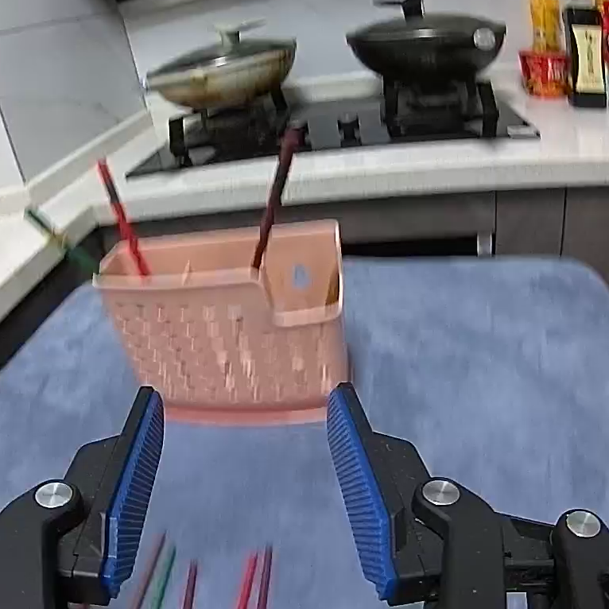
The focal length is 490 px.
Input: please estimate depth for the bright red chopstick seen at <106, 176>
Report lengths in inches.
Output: 15.7in
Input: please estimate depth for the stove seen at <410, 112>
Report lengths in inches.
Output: 35.1in
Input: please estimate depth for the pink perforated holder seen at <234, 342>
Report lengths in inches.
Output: 14.4in
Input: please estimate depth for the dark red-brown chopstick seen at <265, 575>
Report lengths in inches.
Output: 11.0in
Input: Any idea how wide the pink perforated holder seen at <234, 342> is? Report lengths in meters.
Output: 0.176m
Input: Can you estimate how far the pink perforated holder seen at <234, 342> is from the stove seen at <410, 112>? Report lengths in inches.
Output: 28.6in
